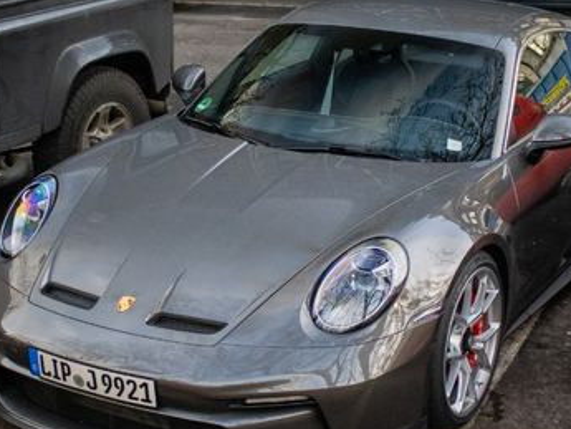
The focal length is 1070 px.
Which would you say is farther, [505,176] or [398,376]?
[505,176]

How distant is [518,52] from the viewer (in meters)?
4.78

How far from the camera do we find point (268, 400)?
3425mm

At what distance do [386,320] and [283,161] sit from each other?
1058 millimetres

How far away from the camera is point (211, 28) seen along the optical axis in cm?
1223

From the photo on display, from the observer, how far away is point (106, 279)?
378 centimetres

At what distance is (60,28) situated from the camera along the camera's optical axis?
6.15 m

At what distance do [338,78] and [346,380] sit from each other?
1.77 m

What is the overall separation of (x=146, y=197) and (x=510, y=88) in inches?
65.4

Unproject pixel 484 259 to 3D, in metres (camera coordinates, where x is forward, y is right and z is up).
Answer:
(4.07, 0.76, -0.17)

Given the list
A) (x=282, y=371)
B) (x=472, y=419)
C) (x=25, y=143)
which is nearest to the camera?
(x=282, y=371)

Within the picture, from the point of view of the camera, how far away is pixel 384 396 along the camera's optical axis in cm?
355

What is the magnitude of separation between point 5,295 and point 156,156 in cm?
96

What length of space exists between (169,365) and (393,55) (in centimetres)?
200

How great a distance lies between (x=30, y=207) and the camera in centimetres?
435

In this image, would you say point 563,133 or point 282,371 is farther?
point 563,133

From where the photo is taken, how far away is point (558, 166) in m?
4.77

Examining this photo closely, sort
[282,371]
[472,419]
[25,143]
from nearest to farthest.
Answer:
[282,371] → [472,419] → [25,143]

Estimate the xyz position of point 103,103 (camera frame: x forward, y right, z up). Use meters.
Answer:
(6.54, -1.10, 0.67)

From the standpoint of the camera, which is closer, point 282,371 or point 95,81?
point 282,371

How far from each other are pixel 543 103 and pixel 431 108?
0.65 meters

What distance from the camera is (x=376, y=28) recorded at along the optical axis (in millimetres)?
4966

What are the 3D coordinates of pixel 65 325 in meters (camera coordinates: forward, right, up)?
(3.67, -0.74, -0.37)
